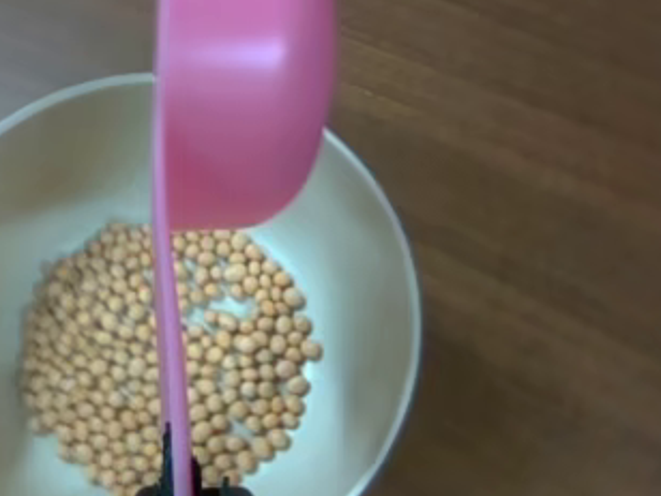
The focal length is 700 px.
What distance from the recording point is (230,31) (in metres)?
0.107

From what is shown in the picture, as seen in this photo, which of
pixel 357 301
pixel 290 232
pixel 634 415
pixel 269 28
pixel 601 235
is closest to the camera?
pixel 269 28

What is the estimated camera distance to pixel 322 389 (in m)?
0.255

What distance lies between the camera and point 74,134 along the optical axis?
0.242 metres

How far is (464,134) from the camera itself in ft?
1.163

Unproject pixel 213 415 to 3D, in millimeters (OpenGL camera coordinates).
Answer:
(-43, -61, -249)

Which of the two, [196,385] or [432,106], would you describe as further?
[432,106]

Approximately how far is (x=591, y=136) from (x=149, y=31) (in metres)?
0.229

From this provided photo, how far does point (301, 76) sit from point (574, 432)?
238 millimetres

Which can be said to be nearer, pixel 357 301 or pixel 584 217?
pixel 357 301

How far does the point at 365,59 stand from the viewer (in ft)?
1.211

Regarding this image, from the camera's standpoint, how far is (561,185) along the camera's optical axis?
34.7 cm

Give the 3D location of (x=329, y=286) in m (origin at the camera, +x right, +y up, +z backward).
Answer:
(-0.001, -0.014, -0.261)

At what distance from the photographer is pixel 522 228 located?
1.103 ft

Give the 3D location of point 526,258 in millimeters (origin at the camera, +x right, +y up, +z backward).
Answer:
(85, -5, -331)

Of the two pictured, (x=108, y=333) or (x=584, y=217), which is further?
(x=584, y=217)

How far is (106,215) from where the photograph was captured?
26.9 cm

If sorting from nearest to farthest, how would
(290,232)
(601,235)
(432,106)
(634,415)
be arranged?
(290,232)
(634,415)
(601,235)
(432,106)

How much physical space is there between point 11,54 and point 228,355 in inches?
8.91

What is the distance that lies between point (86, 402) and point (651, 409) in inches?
8.88

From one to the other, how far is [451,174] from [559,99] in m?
0.068

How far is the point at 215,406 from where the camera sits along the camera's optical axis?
24.8 cm
